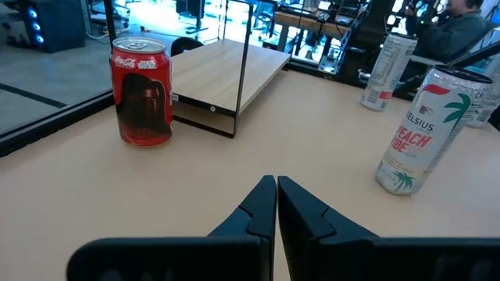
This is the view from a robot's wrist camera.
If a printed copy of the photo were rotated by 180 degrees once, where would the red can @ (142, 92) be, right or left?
Right

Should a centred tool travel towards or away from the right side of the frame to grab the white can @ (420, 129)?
Towards

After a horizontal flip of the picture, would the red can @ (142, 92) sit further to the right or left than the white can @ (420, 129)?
Right

